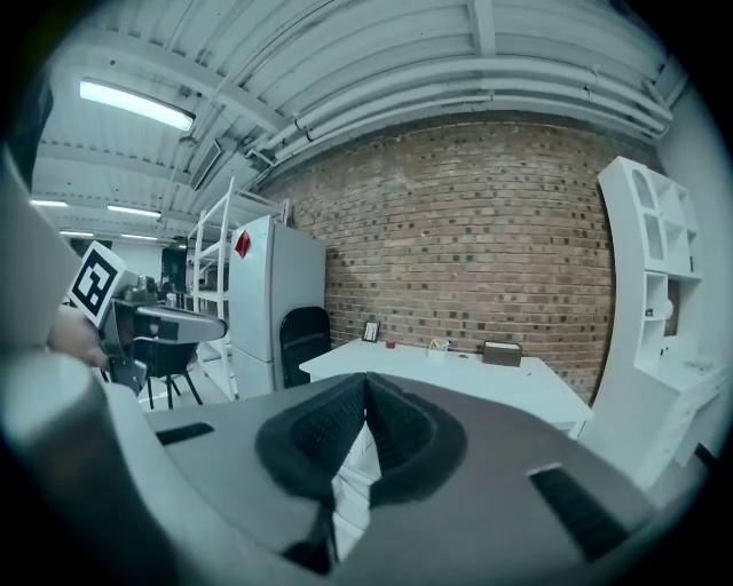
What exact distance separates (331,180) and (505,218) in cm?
139.9

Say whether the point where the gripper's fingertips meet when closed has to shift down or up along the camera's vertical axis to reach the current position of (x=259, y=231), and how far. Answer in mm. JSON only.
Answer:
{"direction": "up", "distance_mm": 391}

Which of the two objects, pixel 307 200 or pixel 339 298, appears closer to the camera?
pixel 339 298

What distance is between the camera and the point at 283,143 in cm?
133.0

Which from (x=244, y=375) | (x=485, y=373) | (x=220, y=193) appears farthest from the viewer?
(x=220, y=193)

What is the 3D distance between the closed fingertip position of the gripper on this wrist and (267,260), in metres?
0.935

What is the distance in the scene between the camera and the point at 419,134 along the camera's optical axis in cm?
102.5

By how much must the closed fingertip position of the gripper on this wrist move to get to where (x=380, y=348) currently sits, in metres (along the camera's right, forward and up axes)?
(0.105, 0.942, -0.309)

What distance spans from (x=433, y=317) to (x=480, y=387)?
52.0 centimetres

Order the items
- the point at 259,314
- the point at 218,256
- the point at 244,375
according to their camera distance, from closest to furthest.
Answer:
the point at 259,314 → the point at 244,375 → the point at 218,256

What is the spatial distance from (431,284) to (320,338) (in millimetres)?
848

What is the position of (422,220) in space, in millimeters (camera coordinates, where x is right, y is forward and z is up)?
(373, 1053, 464)

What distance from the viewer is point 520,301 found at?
31.37 inches

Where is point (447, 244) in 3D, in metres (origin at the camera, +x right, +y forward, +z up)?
(0.508, 0.989, 0.289)

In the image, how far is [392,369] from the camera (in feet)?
2.552

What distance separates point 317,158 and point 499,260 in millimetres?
1844

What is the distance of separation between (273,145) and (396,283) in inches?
67.60

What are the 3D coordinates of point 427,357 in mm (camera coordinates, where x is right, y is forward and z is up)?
(351, 901, -375)

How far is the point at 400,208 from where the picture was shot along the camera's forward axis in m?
1.117

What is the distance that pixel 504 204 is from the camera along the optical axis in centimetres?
81.2

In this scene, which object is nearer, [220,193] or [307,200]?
[307,200]

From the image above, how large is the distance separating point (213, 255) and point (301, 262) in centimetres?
111.8

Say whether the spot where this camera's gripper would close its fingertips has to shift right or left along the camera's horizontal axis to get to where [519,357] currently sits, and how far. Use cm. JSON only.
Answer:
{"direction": "right", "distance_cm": 77.1}

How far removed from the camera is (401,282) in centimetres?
112.7

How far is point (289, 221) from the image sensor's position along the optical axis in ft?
5.271

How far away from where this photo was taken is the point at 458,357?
86.5 cm

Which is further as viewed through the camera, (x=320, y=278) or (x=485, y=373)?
(x=320, y=278)
